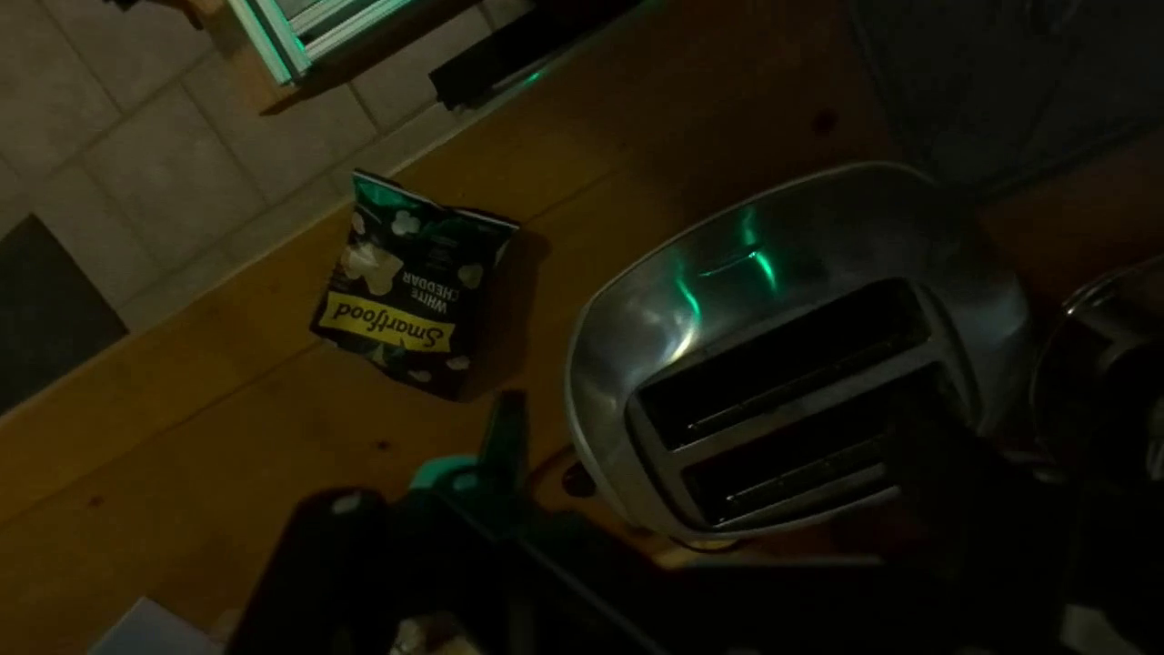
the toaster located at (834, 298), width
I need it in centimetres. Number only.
23.1

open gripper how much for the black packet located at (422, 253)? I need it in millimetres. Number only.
109

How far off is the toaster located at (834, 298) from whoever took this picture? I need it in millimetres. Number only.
313

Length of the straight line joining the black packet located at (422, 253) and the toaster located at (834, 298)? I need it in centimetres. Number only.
29.1

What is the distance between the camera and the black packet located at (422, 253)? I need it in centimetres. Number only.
48.1

